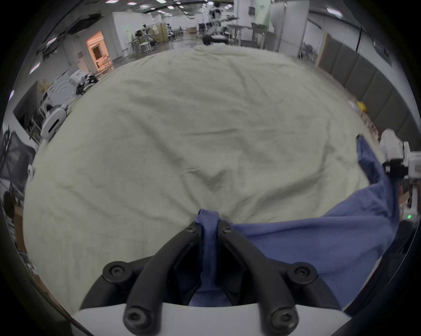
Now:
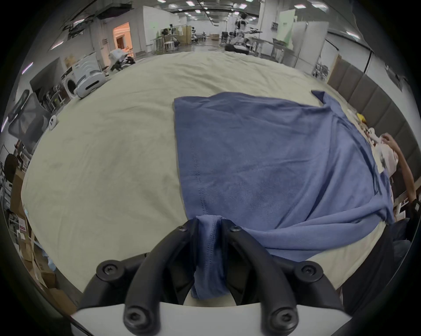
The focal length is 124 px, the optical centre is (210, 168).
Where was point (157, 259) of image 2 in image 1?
on the gripper
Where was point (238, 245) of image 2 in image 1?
on the gripper
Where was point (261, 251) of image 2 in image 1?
on the gripper
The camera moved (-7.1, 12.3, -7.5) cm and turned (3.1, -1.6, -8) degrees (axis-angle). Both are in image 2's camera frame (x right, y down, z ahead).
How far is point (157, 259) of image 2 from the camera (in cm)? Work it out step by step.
Match in image 1: it moves with the camera, so can't triangulate
Depth ≈ 6.1 cm
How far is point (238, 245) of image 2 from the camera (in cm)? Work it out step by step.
Match in image 1: it moves with the camera, so can't triangulate
Depth ≈ 7.7 cm
